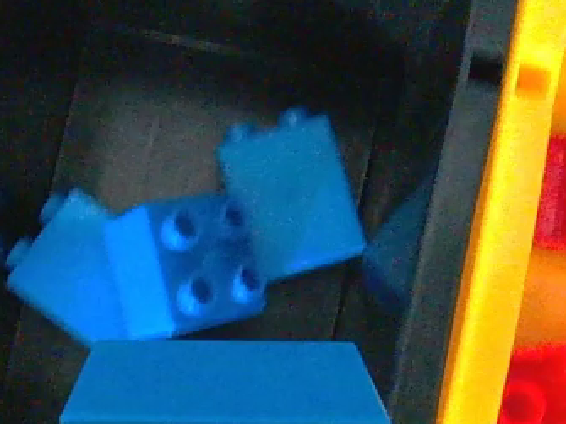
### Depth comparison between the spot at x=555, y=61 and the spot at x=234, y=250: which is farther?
The spot at x=234, y=250.

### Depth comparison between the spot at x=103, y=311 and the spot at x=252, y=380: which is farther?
The spot at x=103, y=311.

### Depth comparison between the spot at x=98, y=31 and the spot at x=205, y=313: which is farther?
The spot at x=98, y=31.

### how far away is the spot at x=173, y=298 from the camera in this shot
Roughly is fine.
~16 cm.

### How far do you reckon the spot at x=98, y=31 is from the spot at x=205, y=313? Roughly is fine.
~11 cm.

